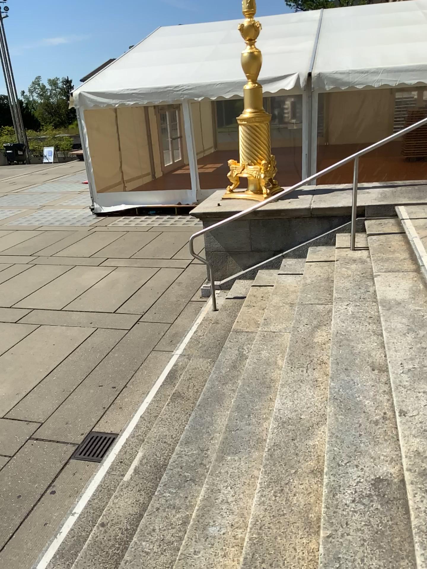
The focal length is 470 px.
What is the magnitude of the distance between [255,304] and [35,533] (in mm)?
2841

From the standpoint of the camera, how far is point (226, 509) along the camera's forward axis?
2.24 meters

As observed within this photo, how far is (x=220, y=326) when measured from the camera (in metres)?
4.71

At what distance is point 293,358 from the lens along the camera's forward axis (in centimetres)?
331

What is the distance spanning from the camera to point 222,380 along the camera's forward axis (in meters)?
3.61

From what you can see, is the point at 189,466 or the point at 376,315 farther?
the point at 376,315

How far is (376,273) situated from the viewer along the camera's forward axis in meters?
3.96

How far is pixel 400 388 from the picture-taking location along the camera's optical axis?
2.37 m

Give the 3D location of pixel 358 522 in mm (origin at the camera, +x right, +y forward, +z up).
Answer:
(548, 1780, -920)

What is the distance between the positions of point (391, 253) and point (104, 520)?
327cm

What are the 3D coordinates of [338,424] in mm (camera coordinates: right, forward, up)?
(623, 2344, -726)

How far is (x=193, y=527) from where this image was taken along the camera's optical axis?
220cm

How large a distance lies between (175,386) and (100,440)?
70 centimetres

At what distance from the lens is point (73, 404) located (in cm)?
407

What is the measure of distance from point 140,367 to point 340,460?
2.69 meters

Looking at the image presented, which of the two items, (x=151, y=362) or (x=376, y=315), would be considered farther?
(x=151, y=362)

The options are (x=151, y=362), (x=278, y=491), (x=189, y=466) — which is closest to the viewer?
(x=278, y=491)

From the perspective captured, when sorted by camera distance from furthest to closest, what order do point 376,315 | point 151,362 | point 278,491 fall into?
point 151,362 → point 376,315 → point 278,491

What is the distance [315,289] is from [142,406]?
6.26ft

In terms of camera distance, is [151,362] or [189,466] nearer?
[189,466]

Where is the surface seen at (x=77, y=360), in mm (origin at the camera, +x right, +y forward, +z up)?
(-1357, 4758, -825)

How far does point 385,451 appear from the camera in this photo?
83.1 inches

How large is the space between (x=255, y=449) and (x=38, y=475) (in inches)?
66.8
